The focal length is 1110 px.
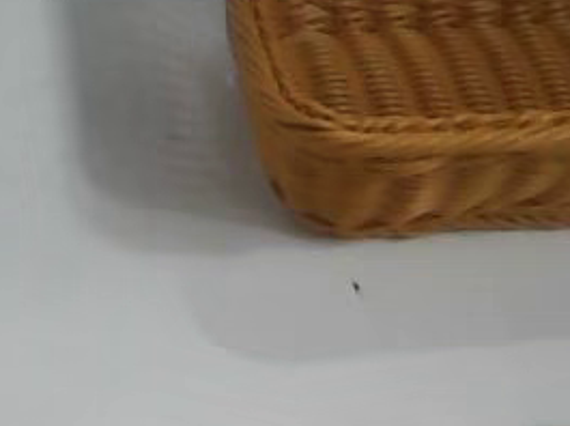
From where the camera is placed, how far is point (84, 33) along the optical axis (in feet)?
1.818

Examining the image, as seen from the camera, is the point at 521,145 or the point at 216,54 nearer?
the point at 521,145

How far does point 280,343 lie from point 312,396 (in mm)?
26

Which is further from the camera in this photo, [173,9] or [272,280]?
[173,9]

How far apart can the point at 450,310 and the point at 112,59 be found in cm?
20.7

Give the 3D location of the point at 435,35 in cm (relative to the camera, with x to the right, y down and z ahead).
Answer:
(7.3, -8.7, 56.8)

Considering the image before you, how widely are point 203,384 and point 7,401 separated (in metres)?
0.074

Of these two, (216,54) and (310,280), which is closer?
(310,280)

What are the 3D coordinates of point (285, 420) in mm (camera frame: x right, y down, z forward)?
(0, 78, 416)

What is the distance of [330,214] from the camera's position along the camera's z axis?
1.507 ft

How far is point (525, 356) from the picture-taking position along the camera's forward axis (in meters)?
0.453

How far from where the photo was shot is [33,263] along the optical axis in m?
0.449

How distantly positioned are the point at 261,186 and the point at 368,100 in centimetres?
7.1

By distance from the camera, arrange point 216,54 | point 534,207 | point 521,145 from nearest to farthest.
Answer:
point 521,145, point 534,207, point 216,54

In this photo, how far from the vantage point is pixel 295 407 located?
420 millimetres

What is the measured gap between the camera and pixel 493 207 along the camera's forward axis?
1.549 ft

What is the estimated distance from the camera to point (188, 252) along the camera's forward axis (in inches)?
18.28

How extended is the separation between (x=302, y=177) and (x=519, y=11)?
8.00 inches

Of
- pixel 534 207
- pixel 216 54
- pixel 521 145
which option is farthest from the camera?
pixel 216 54

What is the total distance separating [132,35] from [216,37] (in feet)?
0.138

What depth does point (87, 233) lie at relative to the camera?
464 mm

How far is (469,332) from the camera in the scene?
0.457 meters

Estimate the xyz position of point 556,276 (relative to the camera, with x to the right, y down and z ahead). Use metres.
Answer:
(0.113, 0.027, 0.483)
